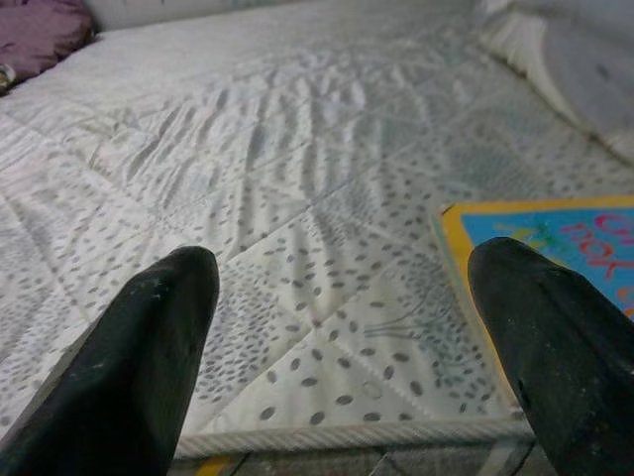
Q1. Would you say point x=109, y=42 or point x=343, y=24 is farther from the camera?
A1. point x=109, y=42

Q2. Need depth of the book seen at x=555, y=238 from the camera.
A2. ~28.6 cm

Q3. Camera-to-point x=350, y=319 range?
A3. ~25.6 cm

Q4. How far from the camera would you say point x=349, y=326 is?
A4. ~25.2 cm

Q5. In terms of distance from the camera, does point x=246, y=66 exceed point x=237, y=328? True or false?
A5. true

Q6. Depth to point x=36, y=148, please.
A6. ~57.4 cm

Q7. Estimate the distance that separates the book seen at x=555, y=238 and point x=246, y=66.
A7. ~63.2 cm

